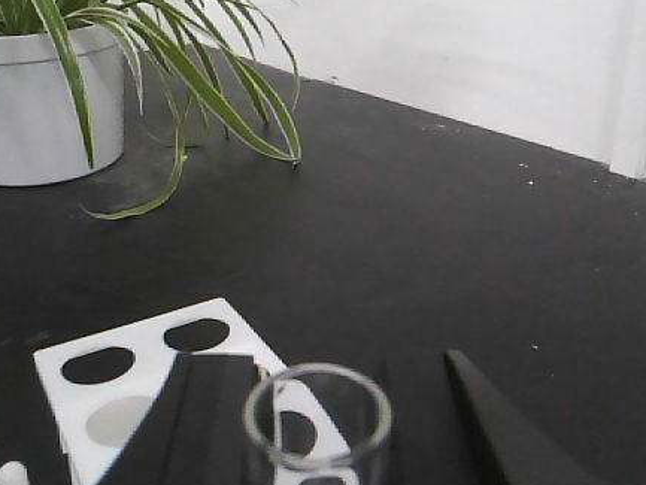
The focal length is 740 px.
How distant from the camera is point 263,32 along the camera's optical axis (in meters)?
1.010

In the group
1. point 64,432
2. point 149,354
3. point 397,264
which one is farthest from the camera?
point 397,264

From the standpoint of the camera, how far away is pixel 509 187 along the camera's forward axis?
62.3cm

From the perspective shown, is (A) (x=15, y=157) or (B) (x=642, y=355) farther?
(A) (x=15, y=157)

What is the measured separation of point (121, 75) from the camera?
66.6 centimetres

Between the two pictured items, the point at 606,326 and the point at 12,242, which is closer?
the point at 606,326

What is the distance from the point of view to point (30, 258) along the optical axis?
517 millimetres

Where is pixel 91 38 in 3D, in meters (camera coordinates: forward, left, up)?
(0.596, 0.190, 0.168)

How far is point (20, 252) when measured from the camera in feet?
1.724

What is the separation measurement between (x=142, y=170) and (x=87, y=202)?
74mm

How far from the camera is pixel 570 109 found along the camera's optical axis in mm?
676

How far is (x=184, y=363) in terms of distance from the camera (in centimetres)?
11.8

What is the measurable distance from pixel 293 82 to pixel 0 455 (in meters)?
0.684

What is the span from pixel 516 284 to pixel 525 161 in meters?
0.227

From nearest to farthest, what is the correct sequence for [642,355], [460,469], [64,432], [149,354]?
1. [460,469]
2. [64,432]
3. [149,354]
4. [642,355]

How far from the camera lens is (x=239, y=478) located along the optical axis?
0.302 feet

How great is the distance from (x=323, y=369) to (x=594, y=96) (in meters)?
0.602

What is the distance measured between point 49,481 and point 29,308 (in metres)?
0.161

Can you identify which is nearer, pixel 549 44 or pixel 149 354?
pixel 149 354

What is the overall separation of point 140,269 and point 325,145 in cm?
28.2

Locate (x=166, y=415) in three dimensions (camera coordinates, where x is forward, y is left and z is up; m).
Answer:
(0.104, 0.022, -0.024)

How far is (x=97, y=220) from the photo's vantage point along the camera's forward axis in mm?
573

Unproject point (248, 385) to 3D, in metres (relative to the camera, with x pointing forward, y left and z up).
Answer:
(0.114, 0.011, -0.022)
